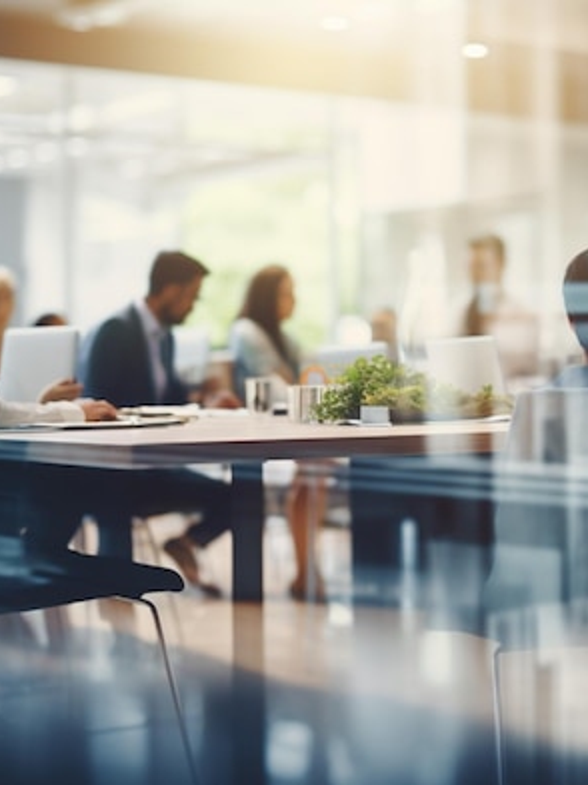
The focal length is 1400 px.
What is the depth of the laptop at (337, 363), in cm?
358.4
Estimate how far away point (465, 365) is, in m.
3.168
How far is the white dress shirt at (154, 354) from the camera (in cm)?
398.8
